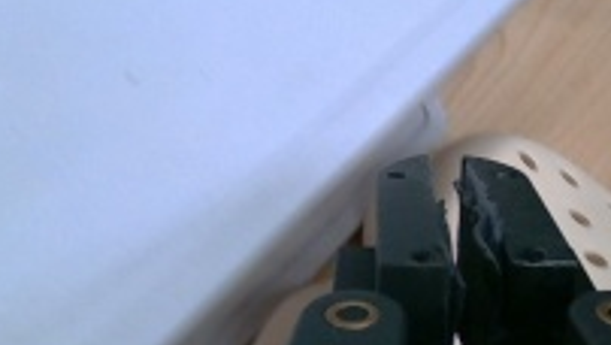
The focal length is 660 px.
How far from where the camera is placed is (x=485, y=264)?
8.2 centimetres

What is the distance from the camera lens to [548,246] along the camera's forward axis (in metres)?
0.076

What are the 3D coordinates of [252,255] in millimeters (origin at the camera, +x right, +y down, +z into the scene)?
(-8, 14, 110)

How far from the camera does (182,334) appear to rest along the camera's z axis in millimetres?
102

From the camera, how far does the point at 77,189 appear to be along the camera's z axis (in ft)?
0.359

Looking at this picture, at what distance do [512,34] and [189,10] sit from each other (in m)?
0.305

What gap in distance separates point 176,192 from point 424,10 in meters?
0.069

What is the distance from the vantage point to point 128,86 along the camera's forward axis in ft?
0.395

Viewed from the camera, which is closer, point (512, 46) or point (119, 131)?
point (119, 131)

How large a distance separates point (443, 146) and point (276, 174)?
0.735 ft

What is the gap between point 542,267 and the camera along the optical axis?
0.072 metres

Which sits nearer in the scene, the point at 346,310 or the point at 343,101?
the point at 346,310

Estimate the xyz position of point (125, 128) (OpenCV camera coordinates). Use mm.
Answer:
(-30, -7, 116)

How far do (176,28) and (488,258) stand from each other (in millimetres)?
77

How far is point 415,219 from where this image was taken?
85mm

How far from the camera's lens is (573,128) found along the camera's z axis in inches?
14.48

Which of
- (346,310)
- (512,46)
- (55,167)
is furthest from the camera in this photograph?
(512,46)

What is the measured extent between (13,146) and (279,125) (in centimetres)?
4.4

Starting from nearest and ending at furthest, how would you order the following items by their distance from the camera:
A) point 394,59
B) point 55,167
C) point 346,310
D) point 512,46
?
point 346,310, point 55,167, point 394,59, point 512,46

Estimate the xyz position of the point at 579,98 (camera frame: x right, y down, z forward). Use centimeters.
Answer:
(16.4, -4.4, 38.0)

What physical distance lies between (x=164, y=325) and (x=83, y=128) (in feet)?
0.120

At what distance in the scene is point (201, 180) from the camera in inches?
4.51

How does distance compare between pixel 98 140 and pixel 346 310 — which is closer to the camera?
pixel 346 310
